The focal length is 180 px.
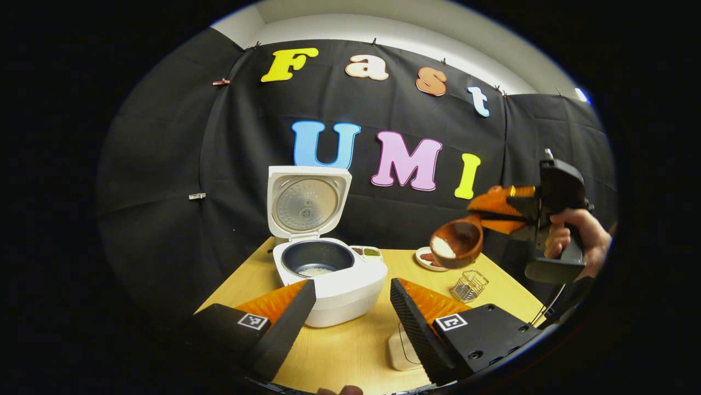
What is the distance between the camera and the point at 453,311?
7.5cm

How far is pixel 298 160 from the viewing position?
0.755 m

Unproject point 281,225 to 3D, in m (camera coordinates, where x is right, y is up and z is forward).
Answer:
(-0.195, -0.076, 0.466)

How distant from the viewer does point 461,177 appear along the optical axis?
2.670ft

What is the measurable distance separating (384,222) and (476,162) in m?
0.676

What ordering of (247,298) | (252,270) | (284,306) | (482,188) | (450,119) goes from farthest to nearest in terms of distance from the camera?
(482,188) > (450,119) > (252,270) > (247,298) > (284,306)

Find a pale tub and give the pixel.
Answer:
[402,351]

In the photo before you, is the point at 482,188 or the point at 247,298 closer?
the point at 247,298

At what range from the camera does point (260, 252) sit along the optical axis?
660 millimetres

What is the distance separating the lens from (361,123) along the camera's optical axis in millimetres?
746

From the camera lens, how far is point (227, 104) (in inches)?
24.58

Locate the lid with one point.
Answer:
[306, 199]

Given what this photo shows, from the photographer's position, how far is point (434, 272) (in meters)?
0.606

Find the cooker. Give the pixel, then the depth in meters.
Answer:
[328, 274], 0.331 meters

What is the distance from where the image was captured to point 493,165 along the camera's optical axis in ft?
2.700

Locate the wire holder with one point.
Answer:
(468, 286)

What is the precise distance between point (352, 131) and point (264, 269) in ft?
2.466

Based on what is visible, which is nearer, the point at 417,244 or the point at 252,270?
the point at 252,270

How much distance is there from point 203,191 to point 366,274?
0.890 metres

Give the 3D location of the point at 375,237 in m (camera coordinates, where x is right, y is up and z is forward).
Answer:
(0.130, -0.211, 0.871)

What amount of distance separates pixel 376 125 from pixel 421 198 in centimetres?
46.2

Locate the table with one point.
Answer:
(339, 351)
